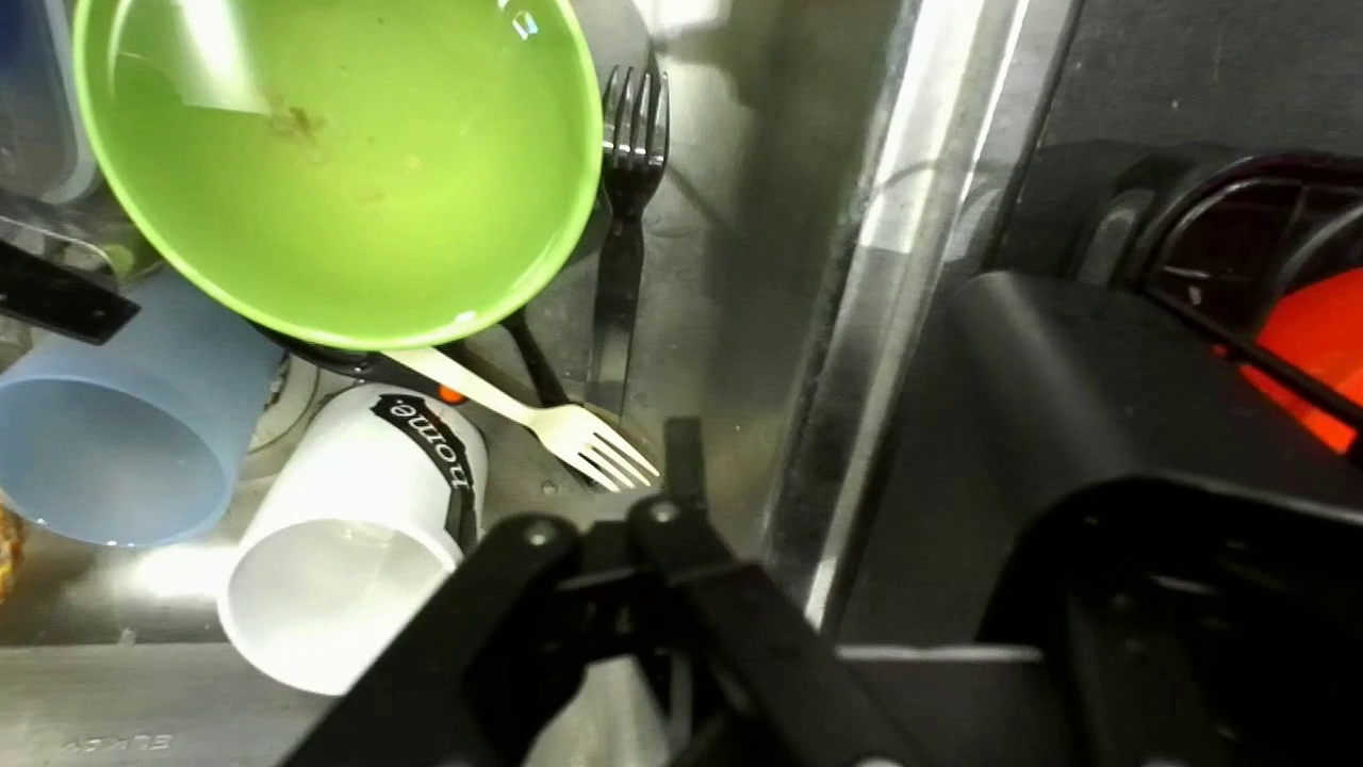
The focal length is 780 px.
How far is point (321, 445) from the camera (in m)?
0.317
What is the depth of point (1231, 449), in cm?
10.4
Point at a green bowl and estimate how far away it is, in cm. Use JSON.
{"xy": [457, 202], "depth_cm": 28.8}
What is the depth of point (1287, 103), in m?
0.221
